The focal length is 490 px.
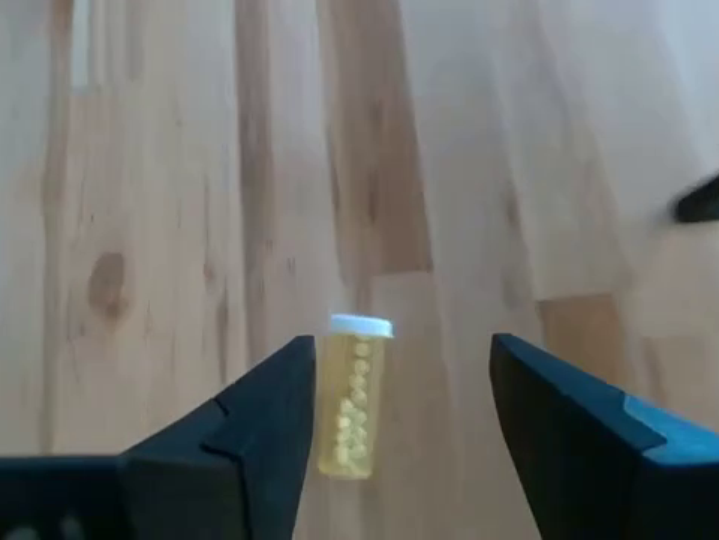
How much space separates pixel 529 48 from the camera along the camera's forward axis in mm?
247

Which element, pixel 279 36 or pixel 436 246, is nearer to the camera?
pixel 436 246

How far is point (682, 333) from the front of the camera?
0.21m

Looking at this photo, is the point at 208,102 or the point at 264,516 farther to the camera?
the point at 208,102

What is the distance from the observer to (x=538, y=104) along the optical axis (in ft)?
0.79

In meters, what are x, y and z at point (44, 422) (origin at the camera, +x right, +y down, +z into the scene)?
(-0.140, 0.068, 0.216)

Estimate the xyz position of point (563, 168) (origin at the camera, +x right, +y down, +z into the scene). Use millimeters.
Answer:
(99, -49, 232)

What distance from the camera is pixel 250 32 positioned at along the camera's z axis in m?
0.26

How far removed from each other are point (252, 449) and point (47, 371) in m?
0.21

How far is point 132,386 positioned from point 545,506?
19.1 cm

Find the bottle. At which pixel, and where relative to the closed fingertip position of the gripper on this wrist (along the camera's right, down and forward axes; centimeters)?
(355, 402), offset (-1.3, 3.9, 10.1)

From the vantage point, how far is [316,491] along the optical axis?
20.6 centimetres

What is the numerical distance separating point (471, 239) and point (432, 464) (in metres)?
0.10

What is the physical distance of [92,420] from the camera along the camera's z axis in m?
0.21

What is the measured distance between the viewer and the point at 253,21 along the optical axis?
0.26 meters

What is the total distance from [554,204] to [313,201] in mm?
115

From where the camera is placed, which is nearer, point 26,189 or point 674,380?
point 674,380

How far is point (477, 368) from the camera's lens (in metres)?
0.21
